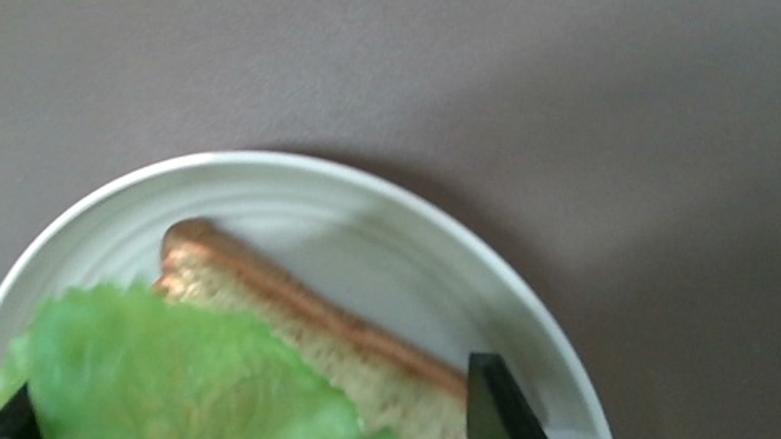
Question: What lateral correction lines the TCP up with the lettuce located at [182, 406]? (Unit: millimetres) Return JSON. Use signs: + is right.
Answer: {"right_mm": -19}

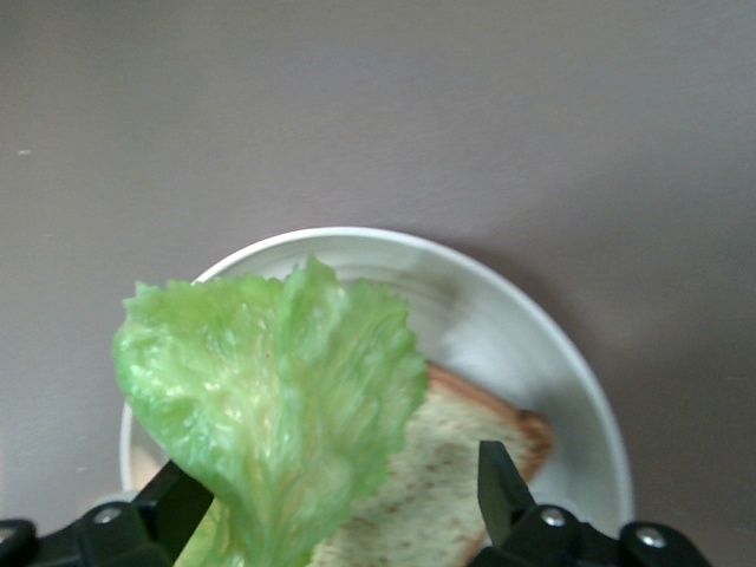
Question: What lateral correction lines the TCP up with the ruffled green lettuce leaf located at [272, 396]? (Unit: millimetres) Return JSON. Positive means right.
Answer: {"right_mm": -18}

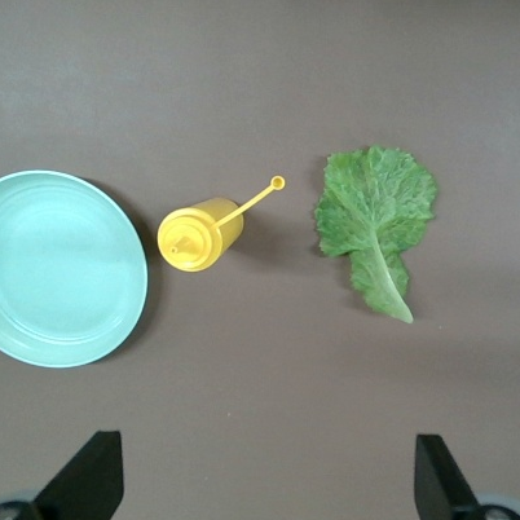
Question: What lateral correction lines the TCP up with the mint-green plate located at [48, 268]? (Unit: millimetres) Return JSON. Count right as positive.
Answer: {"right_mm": -248}

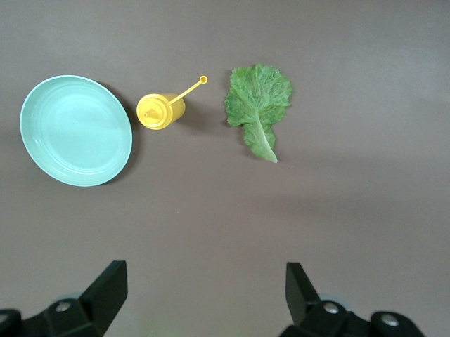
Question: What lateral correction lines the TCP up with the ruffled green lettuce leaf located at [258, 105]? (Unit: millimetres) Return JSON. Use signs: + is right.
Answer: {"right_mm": 68}

